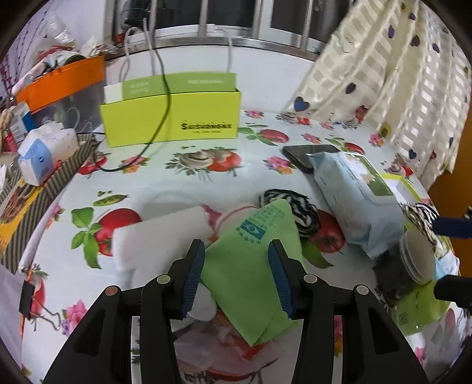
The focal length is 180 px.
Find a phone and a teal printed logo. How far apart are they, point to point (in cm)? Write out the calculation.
Phone: pixel (295, 154), depth: about 30.7 cm
Teal printed logo: pixel (250, 227), depth: about 13.1 cm
Gap across the image: about 14.1 cm
Depth gap = 30.7 - 13.1 = 17.6 cm
Total distance = sqrt(gap across the image^2 + depth gap^2) = sqrt(14.1^2 + 17.6^2) = 22.6 cm
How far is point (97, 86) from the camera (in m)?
0.326
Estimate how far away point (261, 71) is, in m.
0.401
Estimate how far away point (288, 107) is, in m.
0.468
